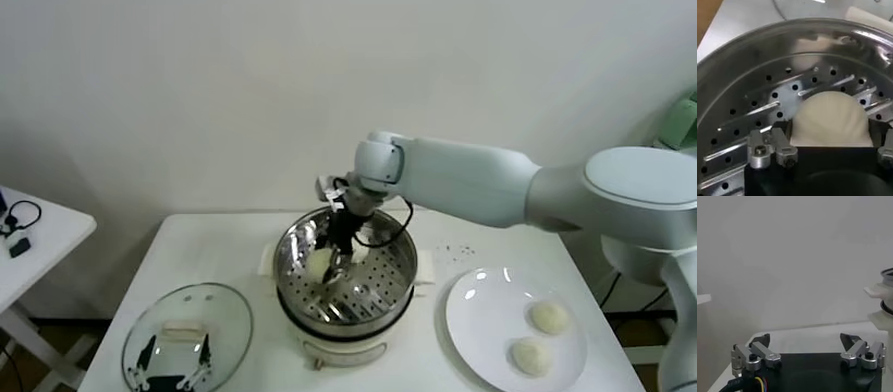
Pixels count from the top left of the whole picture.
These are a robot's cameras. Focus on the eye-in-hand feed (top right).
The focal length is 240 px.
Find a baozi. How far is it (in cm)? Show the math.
Location: (829, 120)
Edges: (793, 119), (868, 119)
Apparent size = 868 − 793 = 75 px
True size ≈ 7.5 cm
Distance from the camera = focal length × true size / apparent size = 240 × 7.5 / 75 = 24.0 cm
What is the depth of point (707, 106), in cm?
25.0
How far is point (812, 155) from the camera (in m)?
0.16
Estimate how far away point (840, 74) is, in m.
0.29
